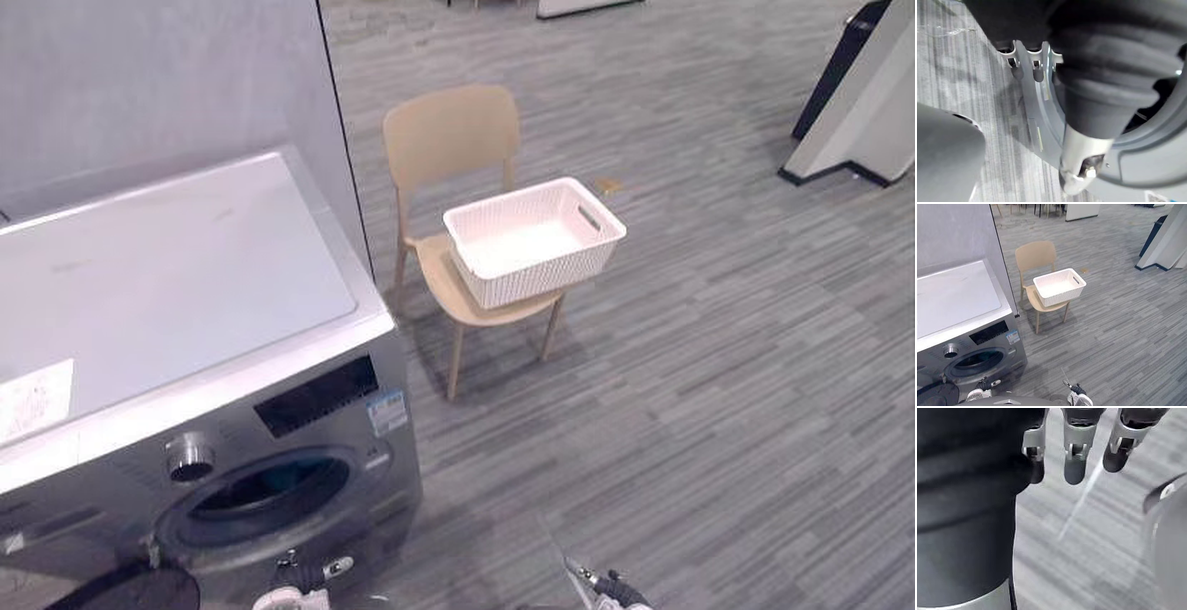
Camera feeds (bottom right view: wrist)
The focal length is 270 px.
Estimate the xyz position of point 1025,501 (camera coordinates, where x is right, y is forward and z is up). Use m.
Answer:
(-0.071, 0.715, 0.018)

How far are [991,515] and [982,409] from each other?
2.3 centimetres

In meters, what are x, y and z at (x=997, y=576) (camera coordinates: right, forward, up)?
(-0.015, 0.069, -0.018)

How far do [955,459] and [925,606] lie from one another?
38mm

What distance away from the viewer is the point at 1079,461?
19.3 centimetres

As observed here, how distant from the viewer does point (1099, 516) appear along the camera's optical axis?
0.650m

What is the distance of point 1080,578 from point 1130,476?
0.890ft

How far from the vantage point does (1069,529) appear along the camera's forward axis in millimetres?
674

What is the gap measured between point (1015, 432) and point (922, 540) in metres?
0.031

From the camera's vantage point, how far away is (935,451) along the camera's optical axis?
50 millimetres

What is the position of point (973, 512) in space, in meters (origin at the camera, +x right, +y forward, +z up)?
(-0.017, 0.058, -0.001)

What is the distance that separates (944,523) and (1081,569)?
633 millimetres

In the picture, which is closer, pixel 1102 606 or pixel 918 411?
pixel 918 411

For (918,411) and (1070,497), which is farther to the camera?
(1070,497)

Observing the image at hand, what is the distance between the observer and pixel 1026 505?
71.6 centimetres

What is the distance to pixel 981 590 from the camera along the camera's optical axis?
0.217 ft

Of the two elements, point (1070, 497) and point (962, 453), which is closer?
point (962, 453)

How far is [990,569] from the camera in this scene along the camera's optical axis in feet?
0.218

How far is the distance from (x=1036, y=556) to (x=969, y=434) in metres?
0.669

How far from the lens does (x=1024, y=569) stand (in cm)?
71.6

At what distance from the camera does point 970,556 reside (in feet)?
0.202
